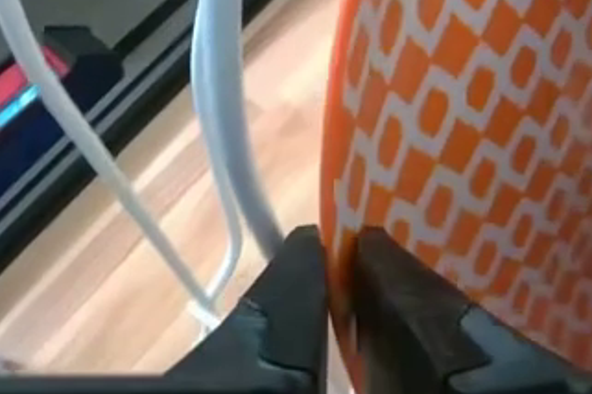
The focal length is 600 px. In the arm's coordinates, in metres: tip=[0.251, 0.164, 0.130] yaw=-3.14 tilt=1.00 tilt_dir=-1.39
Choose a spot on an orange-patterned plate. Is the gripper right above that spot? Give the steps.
Orange-patterned plate: pixel (552, 24)
Spot straight below the gripper: (340, 251)
Error right in the picture ≈ 0.048 m
Error up in the picture ≈ 0.046 m
Picture right, in the arm's axes = (cos(yaw), sin(yaw)) = (cos(-3.14), sin(-3.14)) = (-1.000, -0.002)
Picture up, in the arm's axes = (-sin(yaw), cos(yaw)) = (0.002, -1.000)
Move = error right × picture right + error up × picture up = 0.048 × (-1.000, -0.002) + 0.046 × (0.002, -1.000) = (-0.048, -0.046) m
Target = tip + move = (0.251, 0.164) + (-0.048, -0.046) = (0.203, 0.118) m
Distance to move = √((-0.048)² + (-0.046)²) = 0.066 m
Lined up (within 0.02 m)? 0.066 ≥ 0.02, so no
